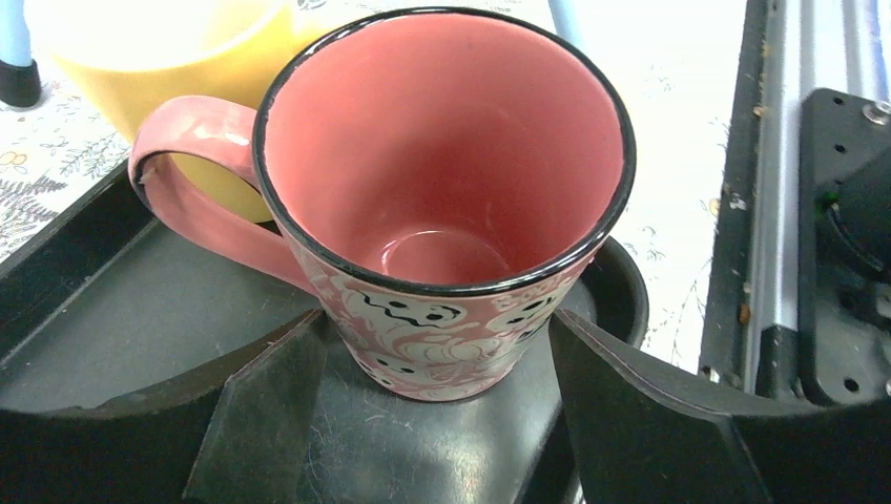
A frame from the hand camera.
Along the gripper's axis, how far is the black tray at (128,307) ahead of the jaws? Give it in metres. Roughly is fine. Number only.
0.03
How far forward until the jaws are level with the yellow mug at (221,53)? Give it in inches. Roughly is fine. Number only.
2
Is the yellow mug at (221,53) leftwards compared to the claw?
yep
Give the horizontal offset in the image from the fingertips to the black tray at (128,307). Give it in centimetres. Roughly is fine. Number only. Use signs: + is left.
+14
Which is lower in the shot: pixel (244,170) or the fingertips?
the fingertips
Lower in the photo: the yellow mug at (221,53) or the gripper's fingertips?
the gripper's fingertips
